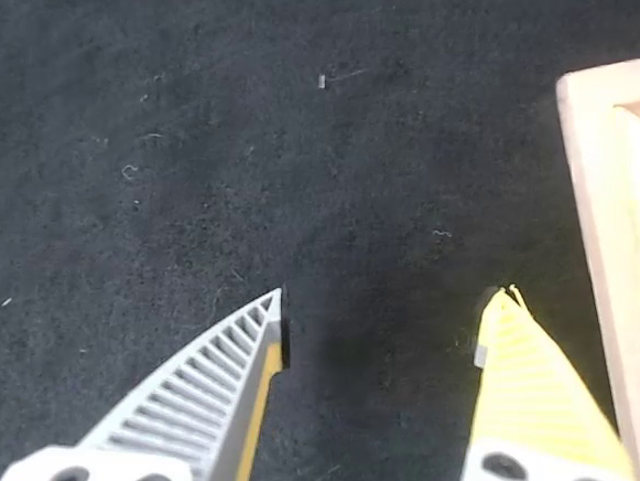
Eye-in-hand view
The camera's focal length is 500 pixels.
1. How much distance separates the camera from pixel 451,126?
13.8 centimetres.
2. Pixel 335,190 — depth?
14.1 centimetres.
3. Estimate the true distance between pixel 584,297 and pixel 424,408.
5.2 centimetres.
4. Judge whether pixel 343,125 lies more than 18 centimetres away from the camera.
No.
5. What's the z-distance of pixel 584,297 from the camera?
13.5 centimetres.
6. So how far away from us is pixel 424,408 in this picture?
14.0 centimetres.
